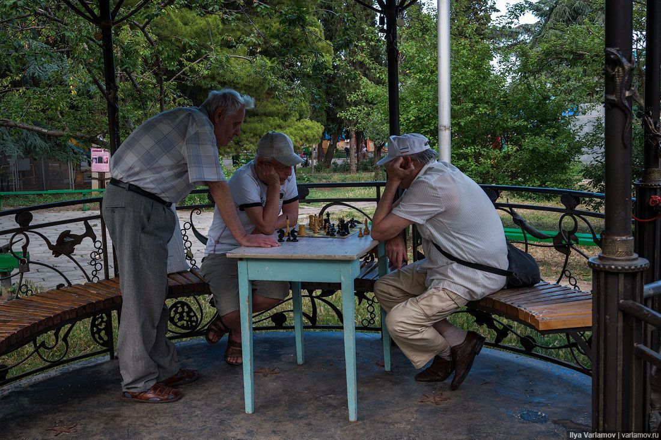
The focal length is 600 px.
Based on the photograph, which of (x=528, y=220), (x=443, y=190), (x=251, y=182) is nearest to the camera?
(x=443, y=190)

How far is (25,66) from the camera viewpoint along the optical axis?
49.1 ft

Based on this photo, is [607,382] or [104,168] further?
[104,168]

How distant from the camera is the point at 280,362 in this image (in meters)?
4.20

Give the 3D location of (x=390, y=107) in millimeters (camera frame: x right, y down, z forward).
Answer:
(446, -840, 4496)

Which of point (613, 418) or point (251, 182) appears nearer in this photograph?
point (613, 418)

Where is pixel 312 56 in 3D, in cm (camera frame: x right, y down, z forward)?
(-25, -222, 819)

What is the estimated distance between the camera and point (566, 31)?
12500mm

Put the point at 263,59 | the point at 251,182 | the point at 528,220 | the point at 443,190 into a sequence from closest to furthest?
the point at 443,190 → the point at 251,182 → the point at 263,59 → the point at 528,220

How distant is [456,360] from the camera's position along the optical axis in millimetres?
3553

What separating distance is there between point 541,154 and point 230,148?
10516mm

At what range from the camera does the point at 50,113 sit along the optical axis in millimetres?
12055

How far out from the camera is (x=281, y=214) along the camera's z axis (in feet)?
13.8

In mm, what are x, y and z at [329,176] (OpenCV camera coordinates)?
(-44, -2133, 29516)

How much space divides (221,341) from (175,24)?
11.4 meters

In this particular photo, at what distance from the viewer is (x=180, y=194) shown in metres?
3.55

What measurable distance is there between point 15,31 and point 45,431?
9.40 meters

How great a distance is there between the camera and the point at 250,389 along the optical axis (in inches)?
133

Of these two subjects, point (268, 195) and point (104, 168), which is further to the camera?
point (104, 168)

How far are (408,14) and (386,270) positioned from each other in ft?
50.5

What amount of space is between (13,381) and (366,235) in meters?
2.54

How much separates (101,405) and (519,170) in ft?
31.6

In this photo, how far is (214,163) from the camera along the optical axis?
337 cm
